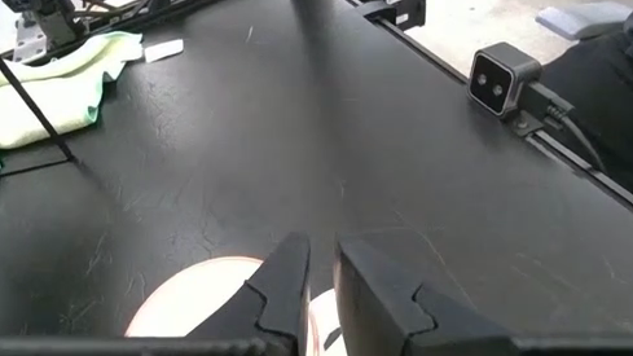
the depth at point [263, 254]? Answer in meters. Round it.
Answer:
Roughly 0.32 m from the viewpoint.
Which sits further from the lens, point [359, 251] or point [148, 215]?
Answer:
I'd go with point [148, 215].
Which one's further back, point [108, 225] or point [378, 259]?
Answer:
Looks like point [108, 225].
